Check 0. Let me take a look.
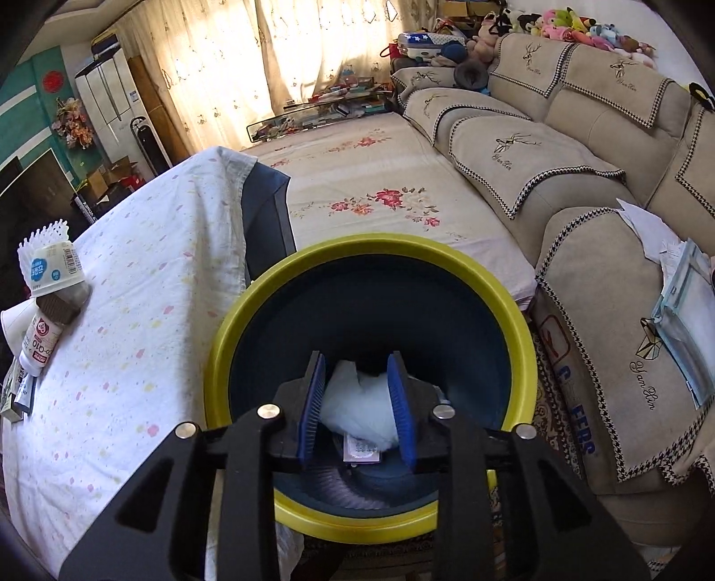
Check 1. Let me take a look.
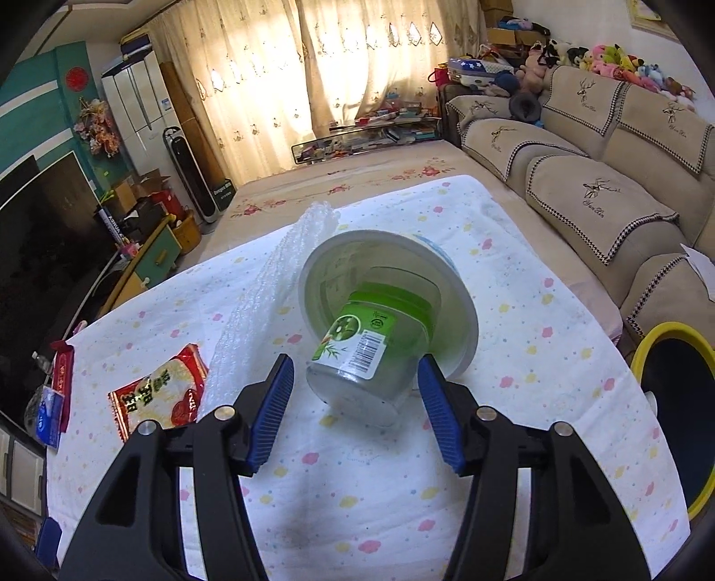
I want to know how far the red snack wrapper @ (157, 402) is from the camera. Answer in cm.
15.8 cm.
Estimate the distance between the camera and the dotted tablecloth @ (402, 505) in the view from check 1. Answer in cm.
10.3 cm.
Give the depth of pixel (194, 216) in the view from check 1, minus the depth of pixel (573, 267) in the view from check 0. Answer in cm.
149.9 cm.
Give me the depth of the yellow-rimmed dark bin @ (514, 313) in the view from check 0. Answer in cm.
16.2 cm.
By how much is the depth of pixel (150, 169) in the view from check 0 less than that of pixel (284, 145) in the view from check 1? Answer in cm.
51.9 cm.
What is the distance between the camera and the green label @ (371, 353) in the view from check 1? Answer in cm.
11.0 cm.
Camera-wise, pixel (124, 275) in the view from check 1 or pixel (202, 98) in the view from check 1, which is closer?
Pixel (124, 275) in the view from check 1.
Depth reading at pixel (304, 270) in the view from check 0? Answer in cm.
23.7 cm.
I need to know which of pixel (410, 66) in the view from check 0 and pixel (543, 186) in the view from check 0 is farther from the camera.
Pixel (410, 66) in the view from check 0.
